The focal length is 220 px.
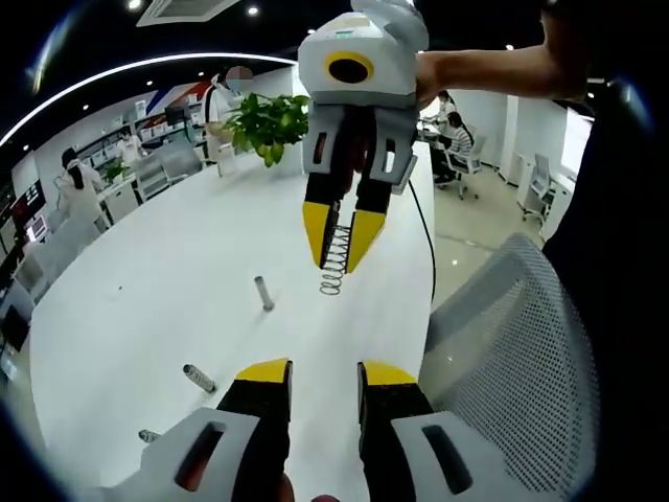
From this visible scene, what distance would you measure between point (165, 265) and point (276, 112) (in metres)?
0.54

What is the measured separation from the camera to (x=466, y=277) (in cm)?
143.9

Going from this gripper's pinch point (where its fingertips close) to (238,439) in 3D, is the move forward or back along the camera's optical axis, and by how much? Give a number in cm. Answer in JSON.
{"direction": "back", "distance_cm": 7.2}

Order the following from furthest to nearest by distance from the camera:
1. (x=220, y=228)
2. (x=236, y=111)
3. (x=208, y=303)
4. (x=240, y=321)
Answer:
1. (x=236, y=111)
2. (x=220, y=228)
3. (x=208, y=303)
4. (x=240, y=321)

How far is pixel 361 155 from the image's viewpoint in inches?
6.70

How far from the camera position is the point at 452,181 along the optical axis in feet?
8.76

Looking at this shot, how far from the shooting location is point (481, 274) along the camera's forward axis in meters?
0.21

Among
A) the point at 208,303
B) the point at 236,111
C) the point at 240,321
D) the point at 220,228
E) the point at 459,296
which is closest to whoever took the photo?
the point at 459,296

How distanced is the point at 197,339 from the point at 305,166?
0.27m

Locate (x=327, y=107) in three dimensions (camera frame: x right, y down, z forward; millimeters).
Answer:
(-1, -118, 141)

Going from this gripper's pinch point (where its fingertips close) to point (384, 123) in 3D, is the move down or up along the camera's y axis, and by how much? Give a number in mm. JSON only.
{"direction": "up", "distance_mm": 157}

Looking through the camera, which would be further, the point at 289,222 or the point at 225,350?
the point at 289,222

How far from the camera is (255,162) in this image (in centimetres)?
101.4

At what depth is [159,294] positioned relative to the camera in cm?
32.5

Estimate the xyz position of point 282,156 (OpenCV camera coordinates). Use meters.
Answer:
(-0.159, -0.360, 0.690)

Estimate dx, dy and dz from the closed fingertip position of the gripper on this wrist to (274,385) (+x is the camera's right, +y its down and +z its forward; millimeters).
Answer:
(-26, -8, -38)

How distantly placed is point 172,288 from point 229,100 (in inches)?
52.73

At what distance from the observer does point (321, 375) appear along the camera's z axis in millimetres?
225

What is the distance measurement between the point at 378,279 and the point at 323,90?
10.93 inches

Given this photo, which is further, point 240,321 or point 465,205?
point 465,205

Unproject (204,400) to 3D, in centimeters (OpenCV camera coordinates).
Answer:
(-14.7, 16.5, 19.3)

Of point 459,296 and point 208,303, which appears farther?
point 208,303

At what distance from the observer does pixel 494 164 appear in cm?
371.9

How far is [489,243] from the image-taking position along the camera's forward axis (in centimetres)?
175.1

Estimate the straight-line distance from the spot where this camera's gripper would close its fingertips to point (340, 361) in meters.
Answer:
0.14

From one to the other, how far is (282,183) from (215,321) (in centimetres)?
54.9

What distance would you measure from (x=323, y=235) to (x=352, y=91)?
106 mm
